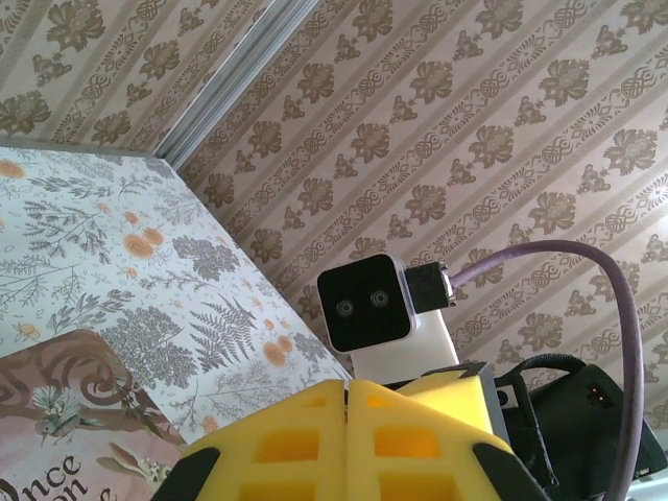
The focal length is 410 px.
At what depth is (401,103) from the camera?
0.667m

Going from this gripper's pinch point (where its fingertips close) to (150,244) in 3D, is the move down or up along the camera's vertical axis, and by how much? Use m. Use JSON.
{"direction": "up", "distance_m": 0.043}

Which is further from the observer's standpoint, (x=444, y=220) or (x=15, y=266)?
(x=444, y=220)

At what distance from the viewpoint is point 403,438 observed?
0.072m

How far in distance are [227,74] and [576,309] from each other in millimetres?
709

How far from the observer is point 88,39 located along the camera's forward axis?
485 millimetres

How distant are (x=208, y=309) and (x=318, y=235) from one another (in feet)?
0.855

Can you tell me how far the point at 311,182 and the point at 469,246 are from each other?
0.967 feet

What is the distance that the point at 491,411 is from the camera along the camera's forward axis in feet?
0.373

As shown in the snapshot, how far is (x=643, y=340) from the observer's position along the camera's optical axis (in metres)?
0.626

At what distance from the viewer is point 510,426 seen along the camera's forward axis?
16.6 cm

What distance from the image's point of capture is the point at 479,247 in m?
0.669

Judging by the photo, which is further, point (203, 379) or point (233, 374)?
point (233, 374)

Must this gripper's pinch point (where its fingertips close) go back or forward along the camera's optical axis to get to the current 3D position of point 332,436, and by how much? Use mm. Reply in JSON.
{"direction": "back", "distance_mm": 27}

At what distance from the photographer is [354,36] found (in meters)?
0.671

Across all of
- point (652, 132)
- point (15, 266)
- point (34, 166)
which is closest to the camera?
point (15, 266)

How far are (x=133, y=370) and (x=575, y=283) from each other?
630 mm

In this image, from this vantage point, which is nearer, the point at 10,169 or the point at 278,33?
the point at 10,169

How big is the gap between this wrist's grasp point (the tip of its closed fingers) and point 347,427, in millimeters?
25

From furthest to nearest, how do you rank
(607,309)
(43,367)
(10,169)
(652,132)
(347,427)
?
(607,309) → (652,132) → (10,169) → (43,367) → (347,427)

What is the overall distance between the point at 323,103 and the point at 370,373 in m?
0.599

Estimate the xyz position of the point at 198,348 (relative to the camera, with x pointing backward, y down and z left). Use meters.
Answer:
(-0.490, 0.117, 0.168)

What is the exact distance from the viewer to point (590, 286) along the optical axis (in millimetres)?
633

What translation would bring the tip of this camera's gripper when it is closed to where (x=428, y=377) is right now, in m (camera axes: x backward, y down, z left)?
(-0.053, 0.011, -0.031)

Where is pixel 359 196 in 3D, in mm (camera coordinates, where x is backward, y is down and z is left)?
(-711, -95, -38)

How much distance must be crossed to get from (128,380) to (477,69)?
626 millimetres

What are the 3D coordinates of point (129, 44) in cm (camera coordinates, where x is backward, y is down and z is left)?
(-53.5, -27.5, 27.6)
